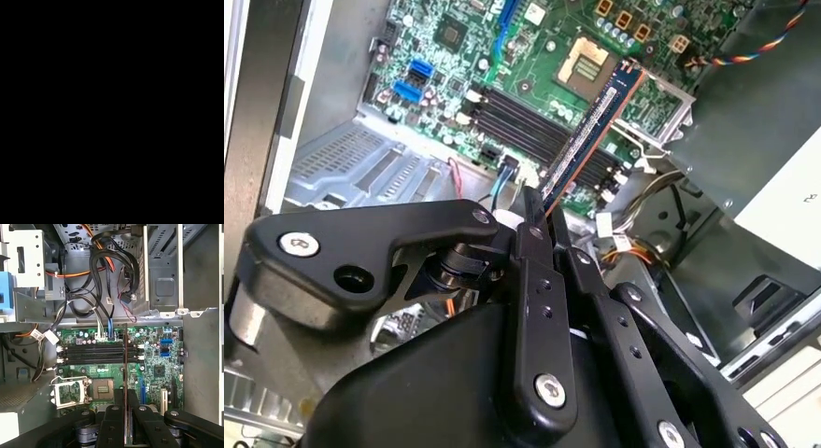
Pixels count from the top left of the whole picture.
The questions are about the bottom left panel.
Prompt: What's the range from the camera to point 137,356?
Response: It's roughly 34.3 centimetres from the lens.

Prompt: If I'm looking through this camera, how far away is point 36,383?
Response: Estimated at 33.0 centimetres.

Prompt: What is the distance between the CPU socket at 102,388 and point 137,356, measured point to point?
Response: 9.2 centimetres or so.

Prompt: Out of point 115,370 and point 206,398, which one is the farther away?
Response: That's point 115,370.

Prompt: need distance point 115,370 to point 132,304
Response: They're about 13.0 centimetres apart.

